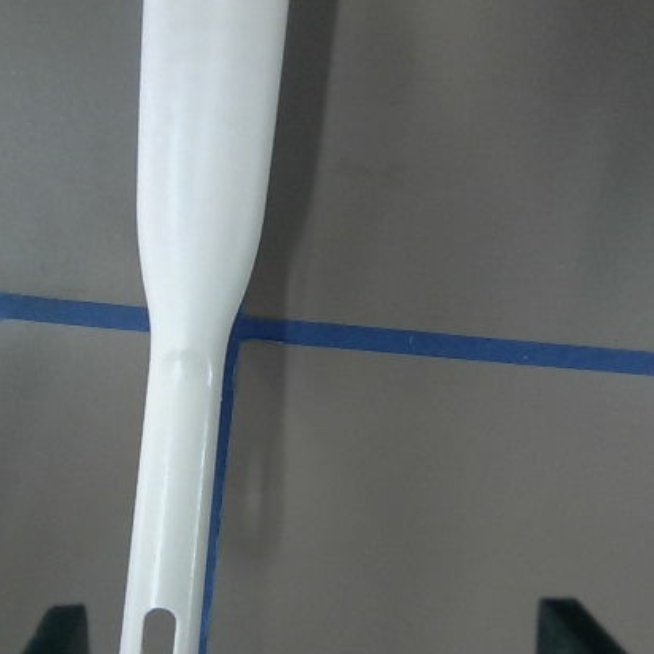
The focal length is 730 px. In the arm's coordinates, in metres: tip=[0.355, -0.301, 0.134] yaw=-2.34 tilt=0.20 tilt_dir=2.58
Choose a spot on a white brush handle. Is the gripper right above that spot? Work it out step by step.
White brush handle: at (196, 288)
Spot straight below the gripper: (271, 402)
Offset right in the picture ≈ -0.025 m
Offset up in the picture ≈ 0.058 m
Picture right, in the arm's axes = (cos(yaw), sin(yaw)) = (cos(-2.34), sin(-2.34)) = (-0.696, -0.718)
Picture up, in the arm's axes = (-sin(yaw), cos(yaw)) = (0.718, -0.696)
Move = offset right × picture right + offset up × picture up = -0.025 × (-0.696, -0.718) + 0.058 × (0.718, -0.696) = (0.059, -0.022) m
New position = tip + move = (0.355, -0.301) + (0.059, -0.022) = (0.414, -0.323) m
Length of the move = √(0.059² + (-0.022)²) = 0.063 m
Lined up (within 0.02 m)? 0.063 ≥ 0.02, so no
